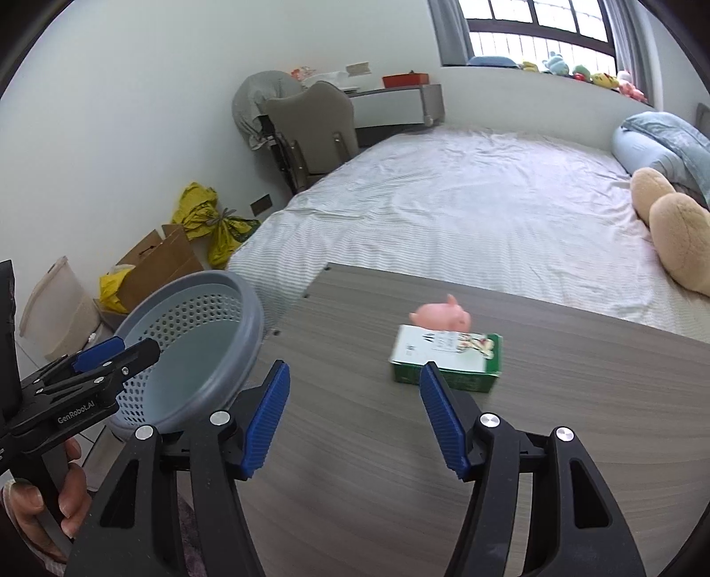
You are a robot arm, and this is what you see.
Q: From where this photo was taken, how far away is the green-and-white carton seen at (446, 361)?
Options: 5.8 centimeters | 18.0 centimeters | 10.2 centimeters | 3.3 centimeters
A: 18.0 centimeters
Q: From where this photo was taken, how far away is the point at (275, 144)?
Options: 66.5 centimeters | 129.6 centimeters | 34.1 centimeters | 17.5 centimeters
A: 129.6 centimeters
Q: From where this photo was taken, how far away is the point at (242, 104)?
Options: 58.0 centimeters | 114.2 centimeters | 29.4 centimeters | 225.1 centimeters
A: 114.2 centimeters
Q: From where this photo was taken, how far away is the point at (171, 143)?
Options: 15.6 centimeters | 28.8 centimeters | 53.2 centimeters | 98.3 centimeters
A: 98.3 centimeters
